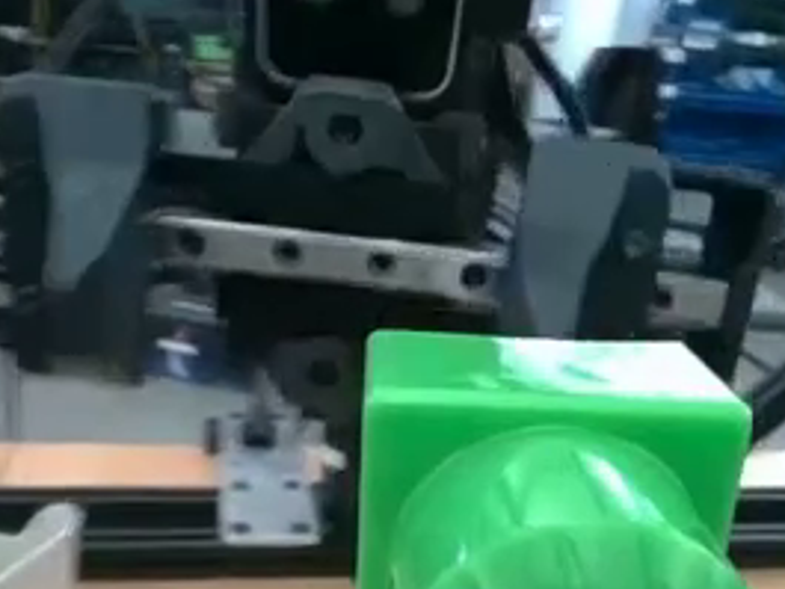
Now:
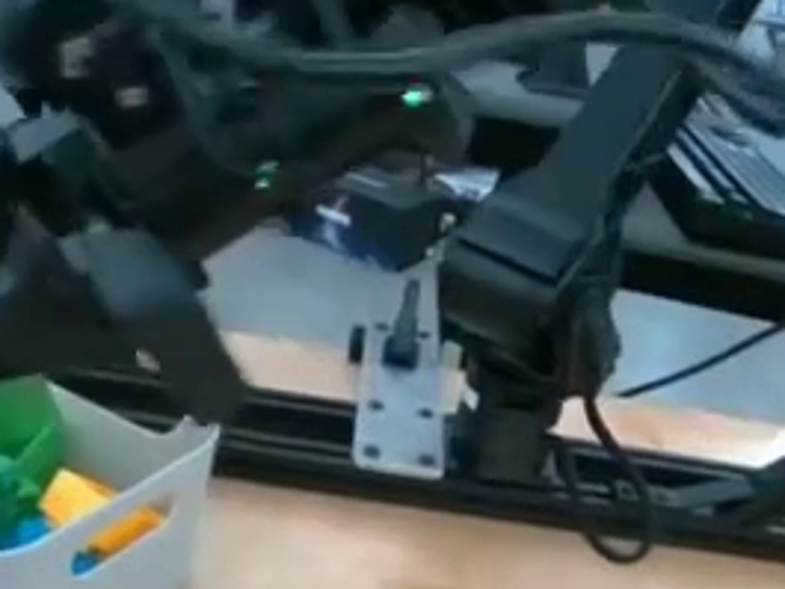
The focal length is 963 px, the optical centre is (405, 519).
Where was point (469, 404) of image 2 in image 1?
[334, 466]
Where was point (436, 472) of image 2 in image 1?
[312, 537]
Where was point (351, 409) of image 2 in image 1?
[213, 494]
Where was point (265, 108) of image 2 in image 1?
moved
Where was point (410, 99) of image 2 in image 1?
moved
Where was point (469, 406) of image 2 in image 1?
[335, 469]
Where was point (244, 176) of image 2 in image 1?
moved
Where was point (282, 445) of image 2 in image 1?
[146, 537]
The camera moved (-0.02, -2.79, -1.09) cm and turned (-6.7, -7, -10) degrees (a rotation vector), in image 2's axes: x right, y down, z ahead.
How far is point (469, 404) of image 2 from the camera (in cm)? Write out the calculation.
In image 1: (334, 466)
Lens distortion: small
Without the rotation = (334, 466) rotated by (6.7, 7, 10) degrees = (472, 351)
Shift in y = 351 − 404 = -53 px
Pixels from centre = 351 − 519 = -168 px
Depth = (focal length × move down − pixels from centre × move ahead) / shift = (963 × (-2.79) − (-168) × (-1.09)) / (-53) = (-2686.77 − 183.12) / (-53) = -2869.89 / (-53) = 54.1 cm
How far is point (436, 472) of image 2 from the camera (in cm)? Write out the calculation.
In image 1: (312, 537)
Lens distortion: small
Without the rotation = (312, 537) rotated by (6.7, 7, 10) degrees = (437, 418)
Shift in y = 418 − 472 = -54 px
Pixels from centre = 418 − 519 = -101 px
Depth = (focal length × move down − pixels from centre × move ahead) / shift = (963 × (-2.79) − (-101) × (-1.09)) / (-54) = (-2686.77 − 110.09) / (-54) = -2796.86 / (-54) = 51.8 cm
